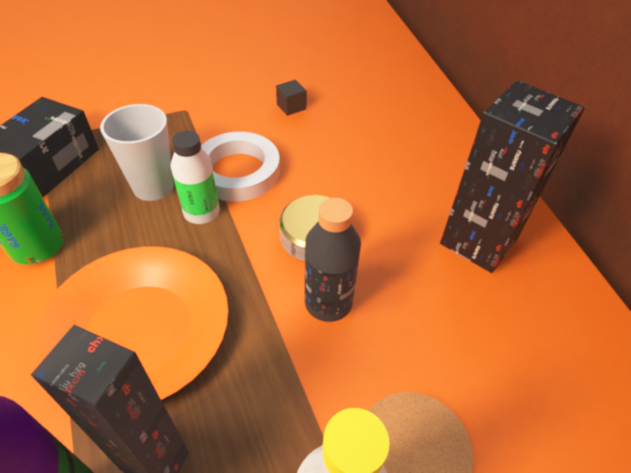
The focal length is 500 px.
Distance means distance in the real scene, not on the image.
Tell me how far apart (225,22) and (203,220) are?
0.52 meters

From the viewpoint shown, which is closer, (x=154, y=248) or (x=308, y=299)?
(x=308, y=299)

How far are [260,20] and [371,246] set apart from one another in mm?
588

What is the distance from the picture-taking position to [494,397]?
48.3 cm

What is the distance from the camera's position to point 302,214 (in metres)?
0.59

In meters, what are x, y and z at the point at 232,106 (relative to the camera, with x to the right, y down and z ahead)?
(-0.131, -0.203, 0.781)

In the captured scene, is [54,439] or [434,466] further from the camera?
[434,466]

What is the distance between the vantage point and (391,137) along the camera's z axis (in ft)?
2.43

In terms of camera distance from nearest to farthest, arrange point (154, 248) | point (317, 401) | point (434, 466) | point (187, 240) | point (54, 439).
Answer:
point (54, 439), point (434, 466), point (317, 401), point (154, 248), point (187, 240)

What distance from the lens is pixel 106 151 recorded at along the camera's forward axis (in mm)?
704

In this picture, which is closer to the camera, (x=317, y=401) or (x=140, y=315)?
(x=317, y=401)

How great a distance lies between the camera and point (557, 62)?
693 mm

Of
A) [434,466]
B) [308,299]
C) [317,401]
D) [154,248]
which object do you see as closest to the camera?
[434,466]

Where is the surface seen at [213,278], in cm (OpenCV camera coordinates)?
(-11.0, 4.6, 53.8)

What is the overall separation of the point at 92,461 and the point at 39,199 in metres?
0.28

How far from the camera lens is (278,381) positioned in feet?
1.60

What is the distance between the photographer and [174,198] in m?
0.65

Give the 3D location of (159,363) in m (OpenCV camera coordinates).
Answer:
(-0.154, 0.126, 0.493)

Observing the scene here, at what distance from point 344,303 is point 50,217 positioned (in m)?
0.34

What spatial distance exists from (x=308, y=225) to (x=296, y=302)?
90mm

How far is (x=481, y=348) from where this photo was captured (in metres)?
0.52

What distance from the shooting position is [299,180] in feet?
2.22

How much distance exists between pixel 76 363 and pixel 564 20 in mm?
704
